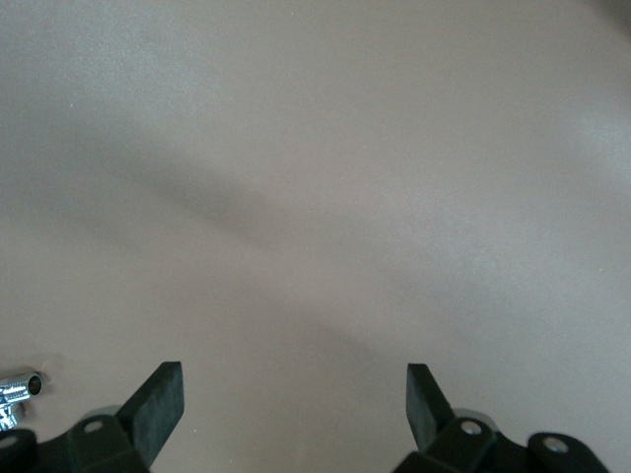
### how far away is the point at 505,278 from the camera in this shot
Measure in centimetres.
31.0

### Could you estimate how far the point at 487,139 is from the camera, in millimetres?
285

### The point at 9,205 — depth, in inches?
10.5

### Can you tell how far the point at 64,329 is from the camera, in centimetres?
29.0

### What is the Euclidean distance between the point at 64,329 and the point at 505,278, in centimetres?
35.0

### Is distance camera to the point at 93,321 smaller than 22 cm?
no

